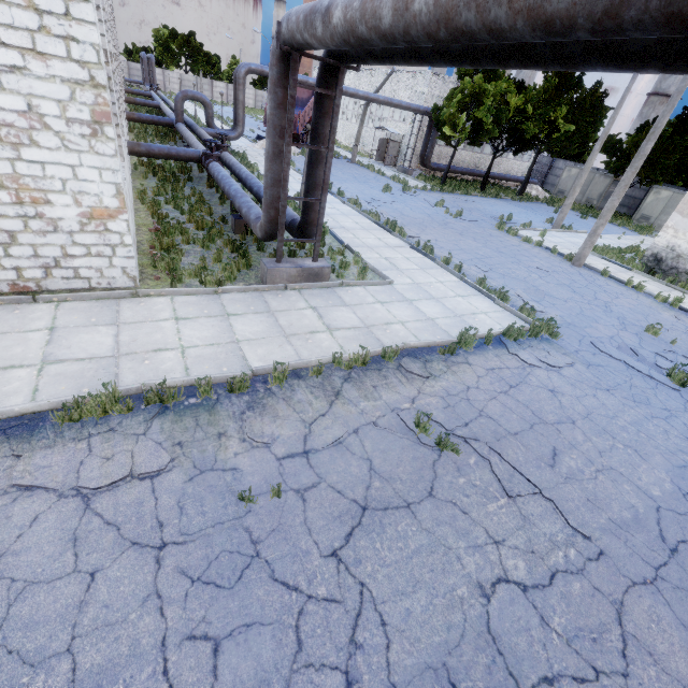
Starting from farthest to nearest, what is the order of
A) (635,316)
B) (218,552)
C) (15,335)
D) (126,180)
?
(635,316)
(126,180)
(15,335)
(218,552)

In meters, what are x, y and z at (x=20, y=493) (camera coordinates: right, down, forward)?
(-3.58, 1.66, 3.81)

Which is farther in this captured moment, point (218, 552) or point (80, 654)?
point (218, 552)

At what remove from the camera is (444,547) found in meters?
4.18

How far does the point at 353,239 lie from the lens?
13438mm

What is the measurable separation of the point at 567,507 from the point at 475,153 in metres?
40.1

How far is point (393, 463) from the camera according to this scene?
16.6 ft

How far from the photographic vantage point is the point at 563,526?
4.73 m

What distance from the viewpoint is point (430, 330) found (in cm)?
856

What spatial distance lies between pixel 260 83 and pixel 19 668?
9308cm

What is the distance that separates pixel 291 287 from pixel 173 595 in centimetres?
684

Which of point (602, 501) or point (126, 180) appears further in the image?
point (126, 180)

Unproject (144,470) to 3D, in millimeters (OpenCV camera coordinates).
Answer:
(-2457, 1556, 4238)

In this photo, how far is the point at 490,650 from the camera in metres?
3.42

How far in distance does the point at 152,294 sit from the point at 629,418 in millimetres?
10390

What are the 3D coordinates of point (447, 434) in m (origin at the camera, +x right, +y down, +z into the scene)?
(1.59, 1.40, 5.29)

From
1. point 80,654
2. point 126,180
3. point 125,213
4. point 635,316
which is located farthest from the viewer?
point 635,316

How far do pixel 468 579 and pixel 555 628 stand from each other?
3.11 ft

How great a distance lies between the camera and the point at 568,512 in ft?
16.0

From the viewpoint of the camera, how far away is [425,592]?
3742mm

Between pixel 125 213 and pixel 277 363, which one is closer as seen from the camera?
pixel 277 363

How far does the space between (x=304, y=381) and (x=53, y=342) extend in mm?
4249

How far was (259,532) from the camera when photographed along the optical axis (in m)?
3.94
